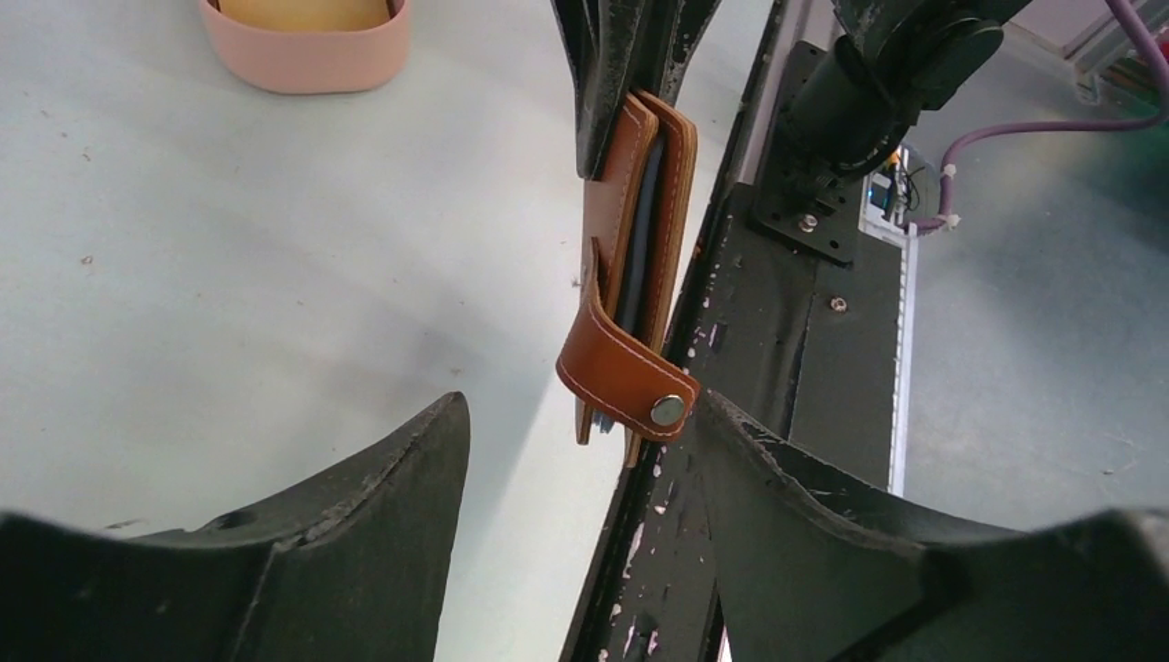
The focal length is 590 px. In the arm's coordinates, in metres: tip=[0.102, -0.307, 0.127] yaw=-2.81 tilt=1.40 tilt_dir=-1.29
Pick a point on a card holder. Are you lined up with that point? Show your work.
Card holder: pixel (626, 385)
Spot straight below the gripper: (511, 508)
Offset right in the picture ≈ 0.011 m
Offset up in the picture ≈ 0.006 m
Picture right, in the arm's axes = (cos(yaw), sin(yaw)) = (cos(-2.81), sin(-2.81)) = (-0.946, -0.326)
Picture up, in the arm's axes = (-sin(yaw), cos(yaw)) = (0.326, -0.946)
Move = offset right × picture right + offset up × picture up = 0.011 × (-0.946, -0.326) + 0.006 × (0.326, -0.946) = (-0.008, -0.009) m
Goal = tip + move = (0.102, -0.307) + (-0.008, -0.009) = (0.094, -0.316) m
Distance to move = √((-0.008)² + (-0.009)²) = 0.012 m
Lined up (within 0.02 m)? 0.012 < 0.02, so yes
